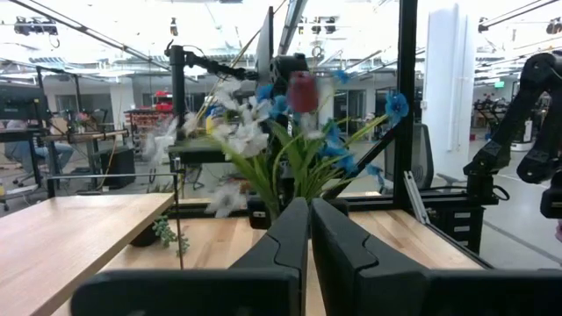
Depth reading at point x=228, y=252? Round it. Tell me briefly.
Answer:
Around 55 centimeters.
Along the viewing direction, how far away is point x=357, y=254? Round it. Tell me briefly.
Answer:
Close to 6 centimeters.
depth check: point x=47, y=233 vs point x=464, y=145, which is farther
Tell me briefly.
Answer:
My answer is point x=464, y=145.
What is the distance between the camera and point x=464, y=69? Round it. Tell me briefly.
Answer:
I'd say 335 centimeters.
Distance of point x=32, y=232 from the lens? Round it. Tell me briefly.
Answer:
Its depth is about 32 centimeters.
Let me check the distance from point x=228, y=252 to point x=32, y=232. Round it. Tell me briefly.
Answer:
Just about 31 centimeters.
What distance is point x=10, y=159 from the camera at? Round it. Tell me briefly.
Answer:
Depth: 324 centimeters.
Checking: how far is point x=10, y=159 from point x=357, y=254? Round it. Tell me briefly.
Answer:
~447 centimeters
